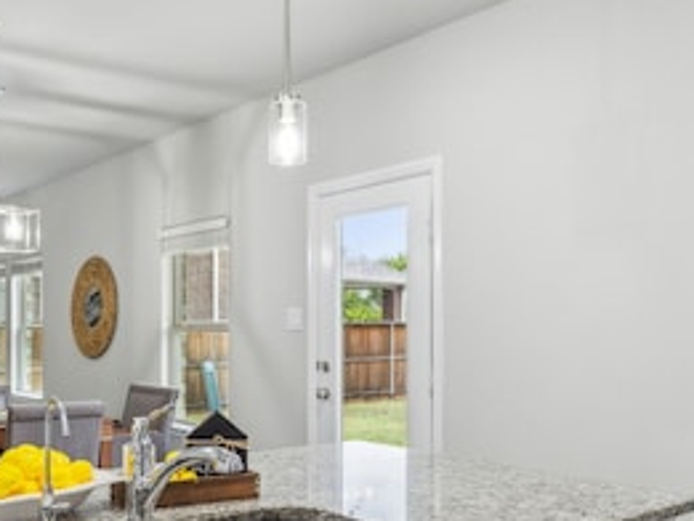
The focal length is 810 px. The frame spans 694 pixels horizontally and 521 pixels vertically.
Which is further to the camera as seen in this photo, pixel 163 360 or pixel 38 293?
pixel 38 293

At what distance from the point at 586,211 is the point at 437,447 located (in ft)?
3.97

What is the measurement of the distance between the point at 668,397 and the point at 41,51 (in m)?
3.14

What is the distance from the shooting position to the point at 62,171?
21.6ft

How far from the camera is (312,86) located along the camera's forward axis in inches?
177

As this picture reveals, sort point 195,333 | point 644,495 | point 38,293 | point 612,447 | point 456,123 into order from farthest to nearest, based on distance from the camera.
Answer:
point 38,293
point 195,333
point 456,123
point 612,447
point 644,495

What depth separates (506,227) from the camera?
3534 mm

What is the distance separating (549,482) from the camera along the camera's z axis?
215 centimetres

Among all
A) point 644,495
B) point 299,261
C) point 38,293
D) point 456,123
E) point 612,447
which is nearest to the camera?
point 644,495

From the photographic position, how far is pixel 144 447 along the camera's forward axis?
1.63 m

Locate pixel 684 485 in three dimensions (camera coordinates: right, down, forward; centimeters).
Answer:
(115, 79, 298)

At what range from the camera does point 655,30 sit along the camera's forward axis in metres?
3.17

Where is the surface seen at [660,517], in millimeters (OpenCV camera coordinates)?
(675, 571, 1864)

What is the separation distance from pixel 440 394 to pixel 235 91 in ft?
6.98

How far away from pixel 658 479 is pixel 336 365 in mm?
1651

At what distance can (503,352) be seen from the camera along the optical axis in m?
3.51

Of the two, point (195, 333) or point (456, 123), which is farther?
point (195, 333)

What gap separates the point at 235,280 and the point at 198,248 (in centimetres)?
53

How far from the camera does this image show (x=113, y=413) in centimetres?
604

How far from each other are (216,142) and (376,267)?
1662mm

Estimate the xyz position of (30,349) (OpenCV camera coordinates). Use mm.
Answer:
(-3116, 871, 7500)

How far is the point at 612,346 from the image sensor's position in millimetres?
3180

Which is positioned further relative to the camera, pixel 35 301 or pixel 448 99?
pixel 35 301
